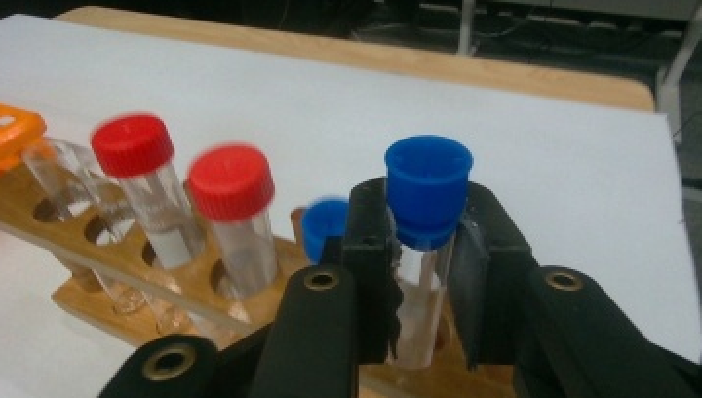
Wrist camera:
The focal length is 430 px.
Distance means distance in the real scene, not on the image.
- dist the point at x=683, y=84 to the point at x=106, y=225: 187.4 cm.
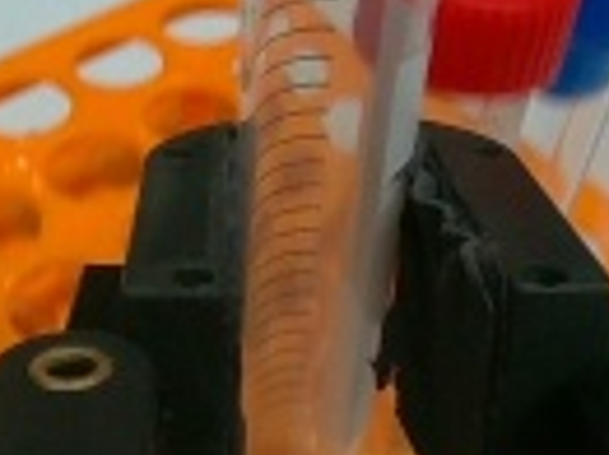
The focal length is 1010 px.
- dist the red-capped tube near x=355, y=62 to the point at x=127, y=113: 12.3 cm.
